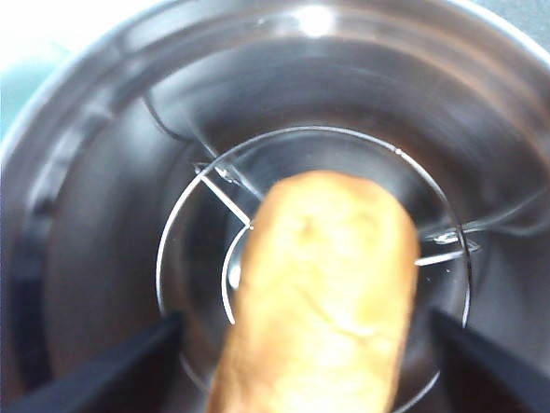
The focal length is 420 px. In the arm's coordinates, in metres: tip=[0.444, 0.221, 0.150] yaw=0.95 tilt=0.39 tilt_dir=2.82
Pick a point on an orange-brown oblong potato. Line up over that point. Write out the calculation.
Orange-brown oblong potato: at (322, 318)
Where the gripper would land: (309, 323)
Error right in the picture: about 0.005 m
Error up in the picture: about 0.007 m
Picture right, in the arm's axes = (cos(yaw), sin(yaw)) = (cos(0.95), sin(0.95)) = (0.582, 0.813)
Picture up, in the arm's axes = (-sin(yaw), cos(yaw)) = (-0.813, 0.582)
Move = error right * picture right + error up * picture up = 0.005 * (0.582, 0.813) + 0.007 * (-0.813, 0.582) = (-0.003, 0.008) m
Target = tip + move = (0.444, 0.221) + (-0.003, 0.008) = (0.441, 0.229) m
Distance to move = sqrt((-0.003)^2 + 0.008^2) = 0.009 m
Lined up before the move (within 0.02 m)? 0.009 < 0.02, so yes
